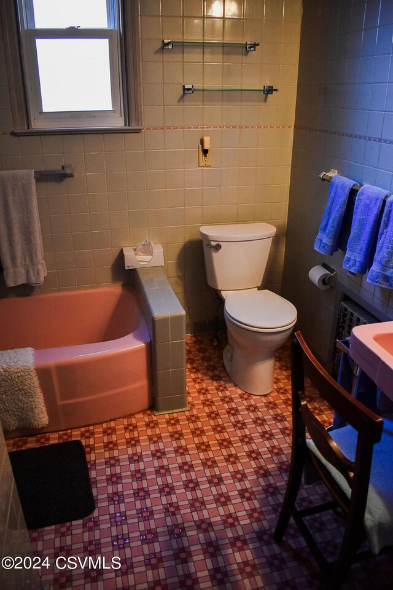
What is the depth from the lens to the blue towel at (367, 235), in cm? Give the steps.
Edge pixels: (375, 186), (351, 272)
Actual size across the line of sight ≈ 39.6 cm
Size in pixels = √((375 - 351)² + (272 - 186)²) = 89 px
Focal length ≈ 490 px
Depth = focal length × actual size / size in pixels = 490 × 39.6 / 89 = 218.0 cm
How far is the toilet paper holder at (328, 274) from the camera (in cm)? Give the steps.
Edge pixels: (324, 262), (325, 289)
Actual size across the line of sight ≈ 14.3 cm
Size in pixels = √((325 - 324)² + (289 - 262)²) = 27 px
Depth = focal length × actual size / size in pixels = 490 × 14.3 / 27 = 259.5 cm
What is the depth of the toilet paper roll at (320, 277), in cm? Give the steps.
Edge pixels: (310, 269), (331, 286)
Actual size across the line of sight ≈ 14.7 cm
Size in pixels = √((331 - 310)² + (286 - 269)²) = 27 px
Depth = focal length × actual size / size in pixels = 490 × 14.7 / 27 = 266.8 cm
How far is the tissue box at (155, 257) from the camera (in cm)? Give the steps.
Edge pixels: (123, 258), (163, 255)
Actual size across the line of sight ≈ 24.3 cm
Size in pixels = √((163 - 123)² + (258 - 255)²) = 40 px
Depth = focal length × actual size / size in pixels = 490 × 24.3 / 40 = 297.7 cm
